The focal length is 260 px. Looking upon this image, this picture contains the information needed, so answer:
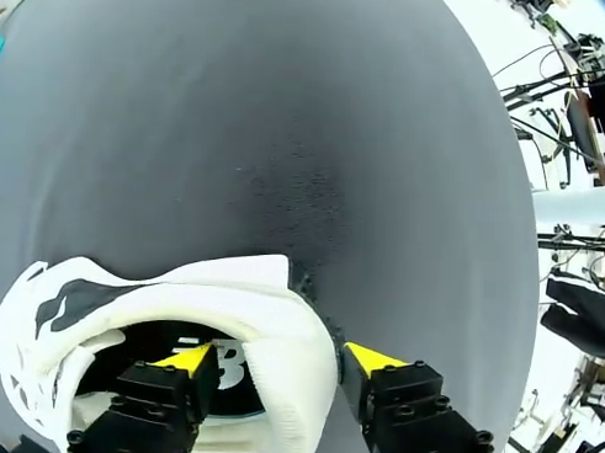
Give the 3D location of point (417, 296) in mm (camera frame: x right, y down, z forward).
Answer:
(91, 52, 185)

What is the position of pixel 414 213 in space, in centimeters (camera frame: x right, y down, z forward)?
(8.5, -1.1, 18.5)

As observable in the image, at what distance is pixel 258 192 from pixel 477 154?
20.3 centimetres

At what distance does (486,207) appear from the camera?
0.199 metres

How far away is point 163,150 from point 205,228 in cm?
6.5

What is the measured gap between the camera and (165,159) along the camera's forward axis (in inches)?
6.28

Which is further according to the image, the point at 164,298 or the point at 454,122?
the point at 454,122

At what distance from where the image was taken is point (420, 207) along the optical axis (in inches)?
7.34

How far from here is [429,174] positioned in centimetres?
18.9

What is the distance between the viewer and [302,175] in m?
0.173

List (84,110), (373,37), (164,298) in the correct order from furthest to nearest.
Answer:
(373,37), (84,110), (164,298)

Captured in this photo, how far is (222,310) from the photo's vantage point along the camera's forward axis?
8.1 cm

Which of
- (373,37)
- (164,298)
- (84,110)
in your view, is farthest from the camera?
(373,37)

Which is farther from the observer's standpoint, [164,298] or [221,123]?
[221,123]

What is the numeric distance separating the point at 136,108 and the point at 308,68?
0.137 m

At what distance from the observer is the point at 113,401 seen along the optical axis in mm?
53

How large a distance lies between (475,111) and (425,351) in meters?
0.233

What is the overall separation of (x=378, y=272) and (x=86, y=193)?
0.230 meters

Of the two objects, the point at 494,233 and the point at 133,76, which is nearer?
the point at 133,76

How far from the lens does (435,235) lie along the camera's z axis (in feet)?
0.618

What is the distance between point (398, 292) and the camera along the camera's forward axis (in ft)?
0.597

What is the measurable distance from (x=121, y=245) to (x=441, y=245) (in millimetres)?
244

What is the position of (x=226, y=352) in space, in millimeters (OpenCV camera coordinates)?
(-37, 62, 113)
